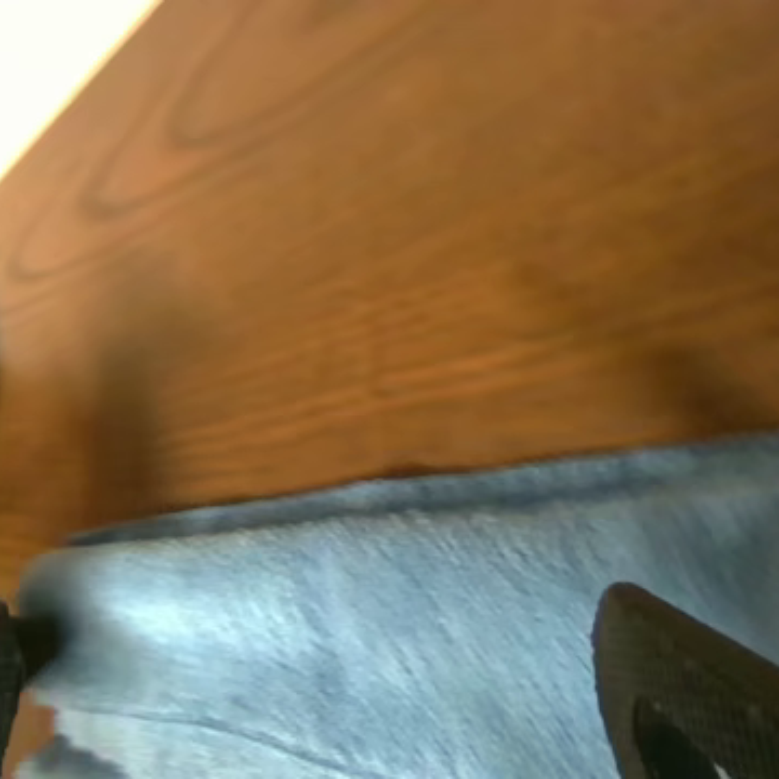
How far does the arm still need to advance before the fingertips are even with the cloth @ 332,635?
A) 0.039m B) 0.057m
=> B)
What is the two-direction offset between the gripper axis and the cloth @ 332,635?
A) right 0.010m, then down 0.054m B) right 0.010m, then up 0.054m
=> A)
